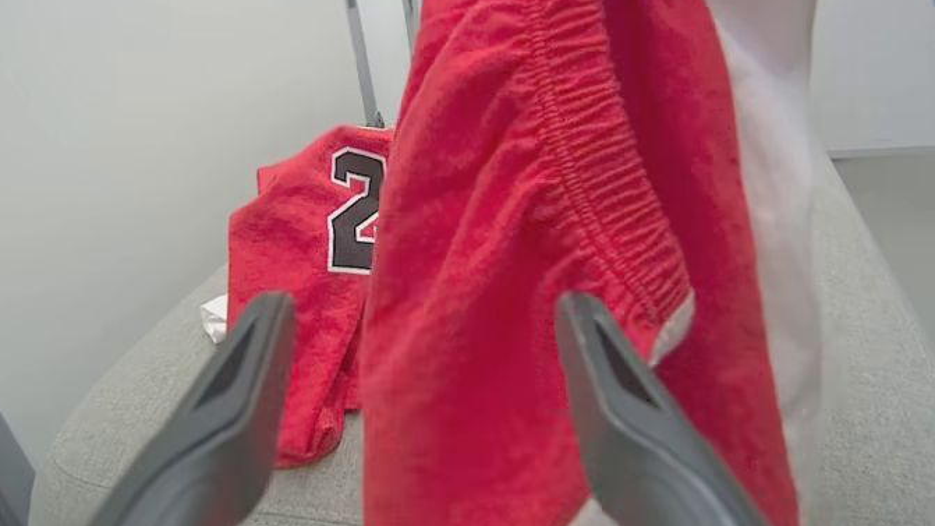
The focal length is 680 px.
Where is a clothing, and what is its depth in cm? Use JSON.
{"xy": [604, 148], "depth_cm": 14.9}
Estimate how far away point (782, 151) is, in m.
0.157
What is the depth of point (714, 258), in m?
0.160
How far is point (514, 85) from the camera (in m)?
0.156
